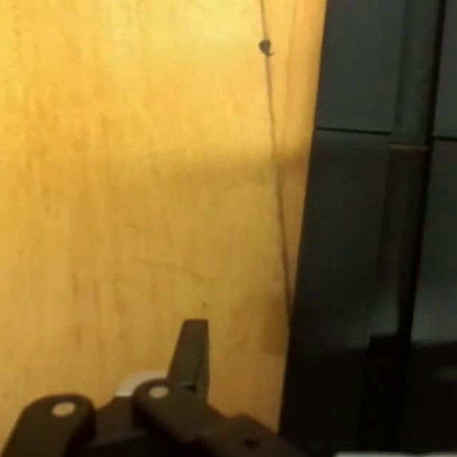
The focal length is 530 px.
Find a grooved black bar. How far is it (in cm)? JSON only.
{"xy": [361, 48], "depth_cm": 18.1}
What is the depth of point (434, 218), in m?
0.17
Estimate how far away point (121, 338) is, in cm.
19.3
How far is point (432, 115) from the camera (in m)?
0.18
